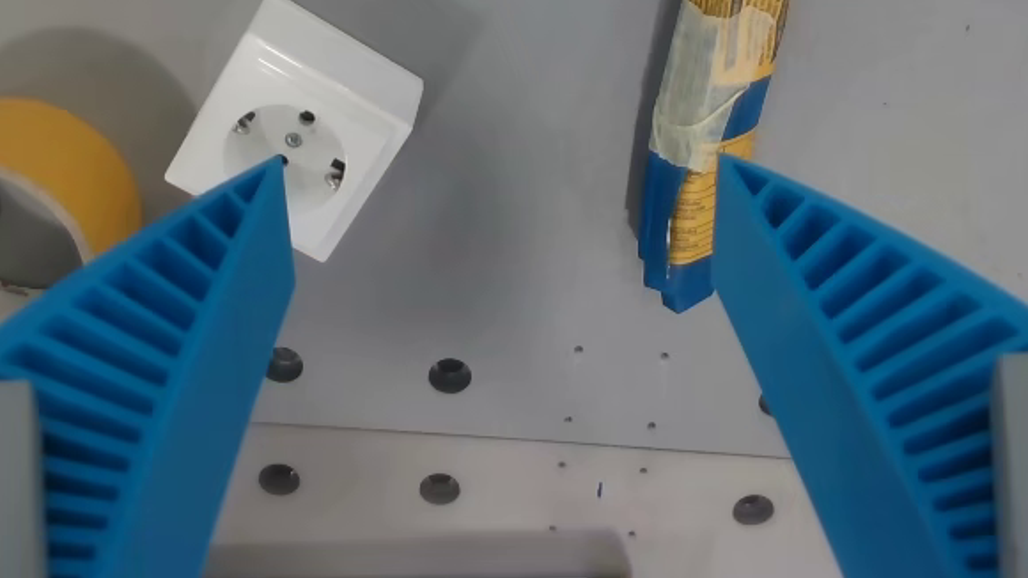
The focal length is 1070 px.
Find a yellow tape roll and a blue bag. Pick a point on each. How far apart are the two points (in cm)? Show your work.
Yellow tape roll: pixel (23, 185), depth ≈ 35.4 cm
Blue bag: pixel (724, 77), depth ≈ 35.8 cm
Offset in the image plane ≈ 23.4 cm
Depth offset = 35.8 − 35.4 = 0.4 cm
Total distance = √(offset in the image plane² + depth offset²) = √(23.4² + 0.4²) = 23.4 cm
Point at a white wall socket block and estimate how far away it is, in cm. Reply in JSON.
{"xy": [295, 123], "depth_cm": 36.1}
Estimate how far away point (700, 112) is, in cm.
36.4
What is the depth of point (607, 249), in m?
0.425
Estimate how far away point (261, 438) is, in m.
0.464
